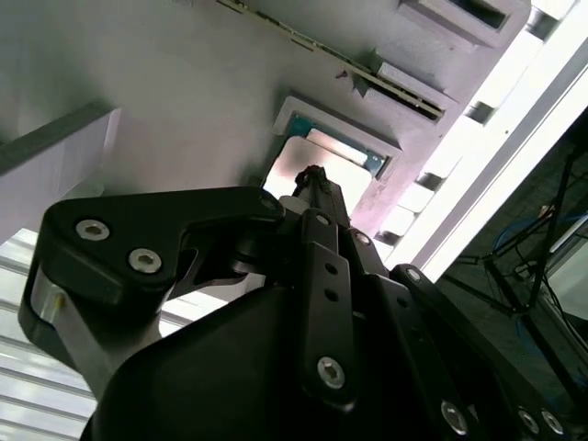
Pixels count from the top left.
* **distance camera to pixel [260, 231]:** 11 cm
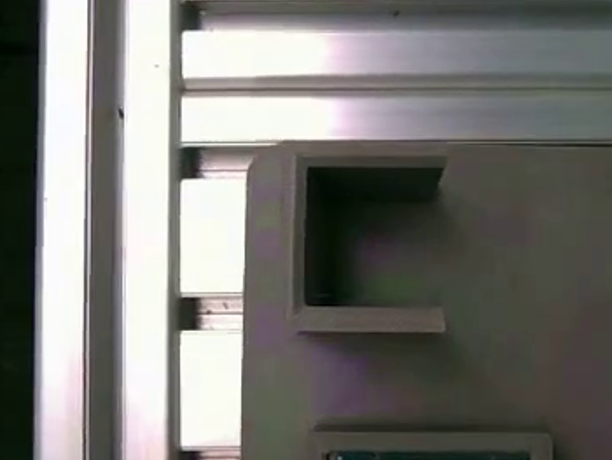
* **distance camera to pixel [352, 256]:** 18 cm
